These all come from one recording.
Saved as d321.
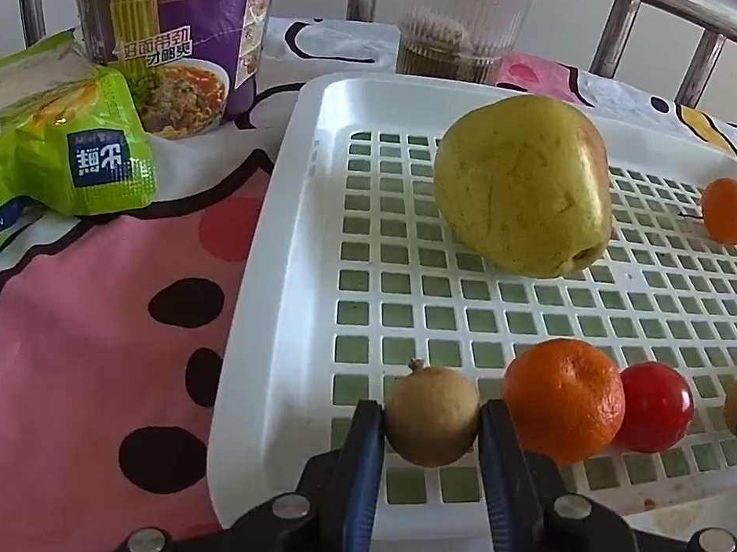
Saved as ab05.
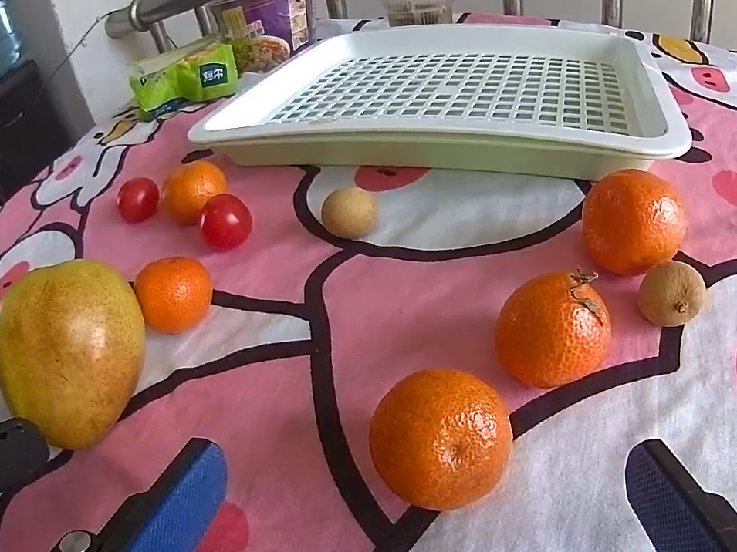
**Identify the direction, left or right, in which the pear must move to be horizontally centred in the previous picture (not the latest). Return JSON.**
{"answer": "left"}

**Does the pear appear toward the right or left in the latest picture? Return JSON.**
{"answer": "left"}

